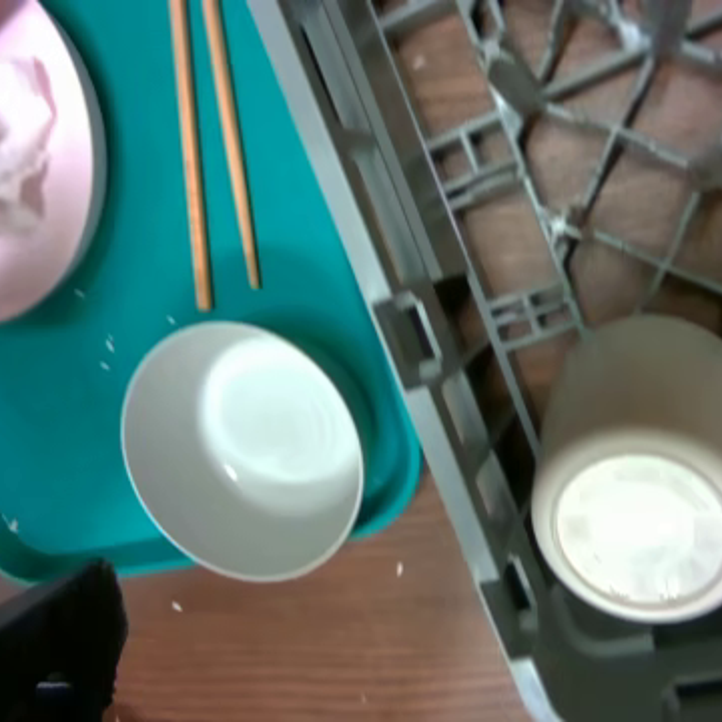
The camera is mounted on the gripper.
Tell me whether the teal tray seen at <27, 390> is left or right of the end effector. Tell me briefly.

Confirmed: left.

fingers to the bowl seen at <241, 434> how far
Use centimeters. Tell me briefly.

The fingertips are 25.6 centimeters from the bowl seen at <241, 434>.

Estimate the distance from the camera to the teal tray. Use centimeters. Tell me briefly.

Roughly 37.3 centimeters from the viewpoint.

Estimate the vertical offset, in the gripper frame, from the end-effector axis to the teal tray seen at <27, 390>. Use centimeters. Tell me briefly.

The gripper should go 10.0 centimeters down.

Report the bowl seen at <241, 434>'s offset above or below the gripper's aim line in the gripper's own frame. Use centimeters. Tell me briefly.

It's 10.2 centimeters down in the gripper's frame.

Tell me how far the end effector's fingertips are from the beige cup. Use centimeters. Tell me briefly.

8.3 centimeters.

